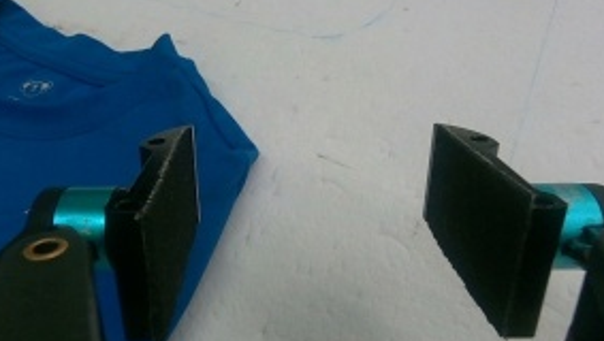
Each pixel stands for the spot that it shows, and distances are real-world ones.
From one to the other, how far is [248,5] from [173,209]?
181 mm

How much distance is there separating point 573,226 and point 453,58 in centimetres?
14.5

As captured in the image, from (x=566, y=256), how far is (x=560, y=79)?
0.144 metres

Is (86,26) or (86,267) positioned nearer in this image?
(86,267)

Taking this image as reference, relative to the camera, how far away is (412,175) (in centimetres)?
17.4

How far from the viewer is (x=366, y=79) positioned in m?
0.205

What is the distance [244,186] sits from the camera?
176mm

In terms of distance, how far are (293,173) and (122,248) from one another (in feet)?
0.357

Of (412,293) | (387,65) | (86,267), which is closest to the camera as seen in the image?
(86,267)

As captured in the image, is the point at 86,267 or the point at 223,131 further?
the point at 223,131

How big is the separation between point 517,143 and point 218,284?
122 millimetres

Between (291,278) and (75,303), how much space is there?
102mm

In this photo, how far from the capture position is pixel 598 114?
0.611ft

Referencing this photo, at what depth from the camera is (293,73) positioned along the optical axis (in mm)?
211

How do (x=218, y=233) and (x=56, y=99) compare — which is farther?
(x=56, y=99)

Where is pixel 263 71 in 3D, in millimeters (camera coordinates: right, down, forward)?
(-18, -46, 212)

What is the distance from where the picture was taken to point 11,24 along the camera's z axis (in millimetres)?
239

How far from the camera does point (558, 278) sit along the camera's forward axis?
0.141 metres

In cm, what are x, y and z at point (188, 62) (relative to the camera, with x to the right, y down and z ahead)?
(-4.8, -4.6, 19.3)

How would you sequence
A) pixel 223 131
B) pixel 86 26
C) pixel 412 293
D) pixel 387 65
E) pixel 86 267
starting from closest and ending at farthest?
pixel 86 267, pixel 412 293, pixel 223 131, pixel 387 65, pixel 86 26

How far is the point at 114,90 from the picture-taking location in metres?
0.194

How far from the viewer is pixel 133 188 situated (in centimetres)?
7.9

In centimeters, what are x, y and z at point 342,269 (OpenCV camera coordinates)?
(1.3, 3.2, 15.4)
